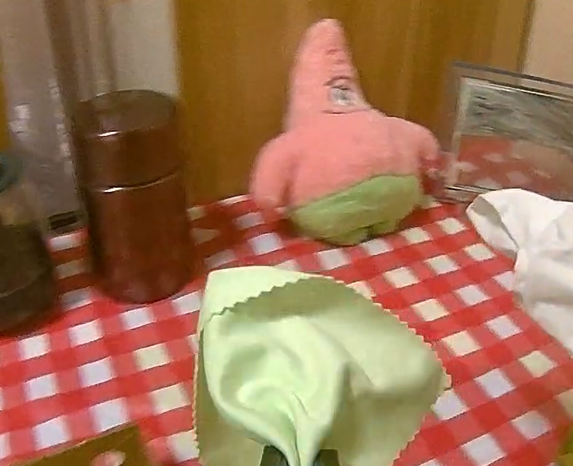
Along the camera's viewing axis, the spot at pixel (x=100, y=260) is 58.3 centimetres out.
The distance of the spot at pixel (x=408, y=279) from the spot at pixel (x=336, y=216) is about 10.2 centimetres.
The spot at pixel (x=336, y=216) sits 63.5 centimetres from the camera.
